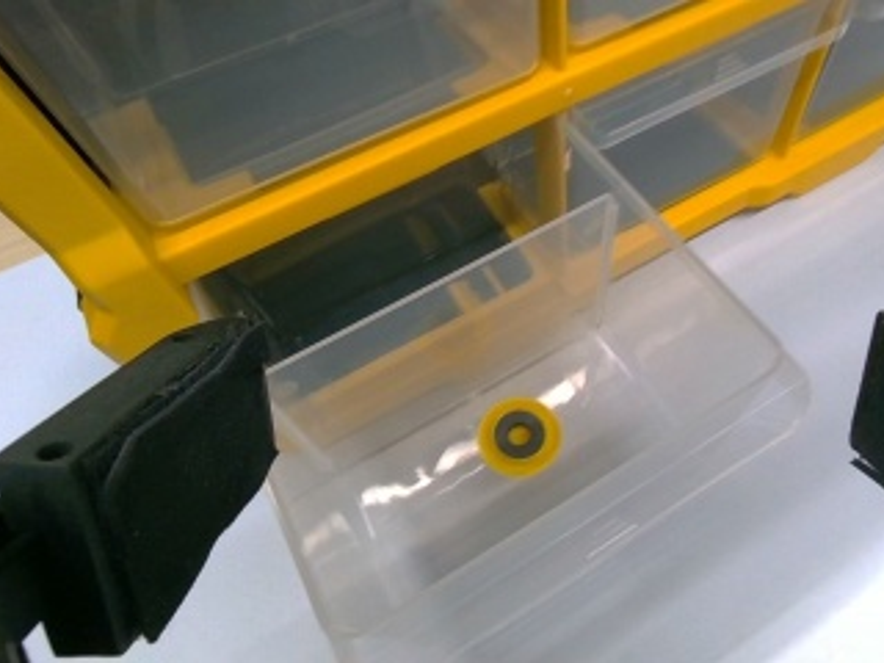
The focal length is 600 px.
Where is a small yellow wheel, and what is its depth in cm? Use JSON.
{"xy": [520, 424], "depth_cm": 22.2}
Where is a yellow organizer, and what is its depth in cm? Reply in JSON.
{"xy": [122, 150], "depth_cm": 13.0}
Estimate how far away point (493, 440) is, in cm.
22.2
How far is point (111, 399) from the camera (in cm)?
6.8
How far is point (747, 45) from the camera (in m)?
0.200
